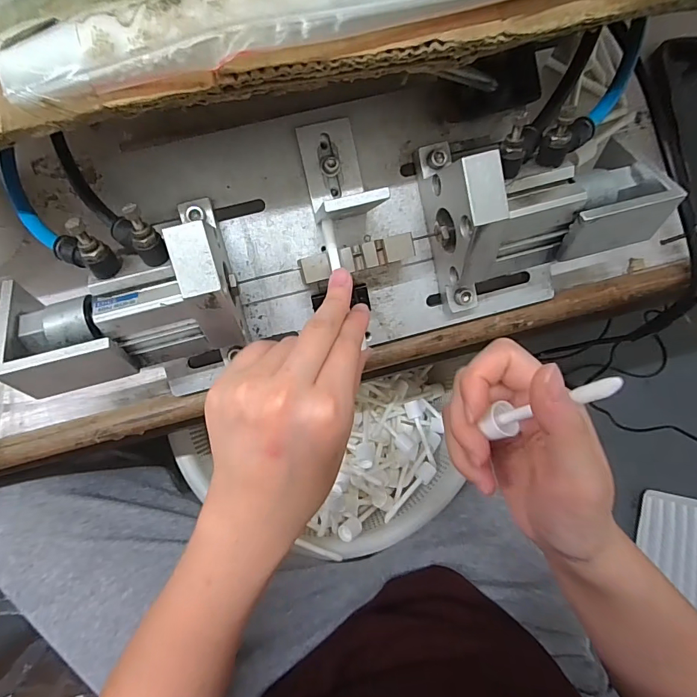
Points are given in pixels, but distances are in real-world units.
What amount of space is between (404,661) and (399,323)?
0.252 m

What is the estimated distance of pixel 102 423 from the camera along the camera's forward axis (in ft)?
0.913

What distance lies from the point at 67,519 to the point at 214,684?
194 millimetres

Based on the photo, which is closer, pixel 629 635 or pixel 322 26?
pixel 322 26

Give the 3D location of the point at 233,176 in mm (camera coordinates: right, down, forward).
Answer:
(-76, -112, 258)

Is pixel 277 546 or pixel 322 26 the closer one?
pixel 322 26

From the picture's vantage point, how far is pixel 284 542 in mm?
210

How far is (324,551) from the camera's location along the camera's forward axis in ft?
1.449

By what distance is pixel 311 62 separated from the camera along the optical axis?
6.71 inches

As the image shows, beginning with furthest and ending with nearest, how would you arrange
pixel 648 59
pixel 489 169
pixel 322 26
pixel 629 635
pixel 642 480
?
1. pixel 642 480
2. pixel 648 59
3. pixel 629 635
4. pixel 489 169
5. pixel 322 26

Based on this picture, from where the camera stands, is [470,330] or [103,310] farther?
[470,330]

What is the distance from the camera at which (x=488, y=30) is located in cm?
18.3

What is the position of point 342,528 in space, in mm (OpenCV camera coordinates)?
(-9, 193, 456)

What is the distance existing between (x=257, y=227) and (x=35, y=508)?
30.0 centimetres

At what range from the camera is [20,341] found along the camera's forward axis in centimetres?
21.7

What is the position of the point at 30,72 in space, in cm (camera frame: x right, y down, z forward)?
(-12.9, -11.1, 15.2)

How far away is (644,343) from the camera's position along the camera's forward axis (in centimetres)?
113.3

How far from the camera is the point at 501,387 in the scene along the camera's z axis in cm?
22.5

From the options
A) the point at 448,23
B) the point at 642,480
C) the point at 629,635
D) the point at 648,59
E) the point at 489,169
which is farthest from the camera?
the point at 642,480

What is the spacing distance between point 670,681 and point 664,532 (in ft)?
3.333

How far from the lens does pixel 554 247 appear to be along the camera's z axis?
259mm

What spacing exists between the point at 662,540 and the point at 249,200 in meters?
1.269

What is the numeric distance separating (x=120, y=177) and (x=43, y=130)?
0.283ft
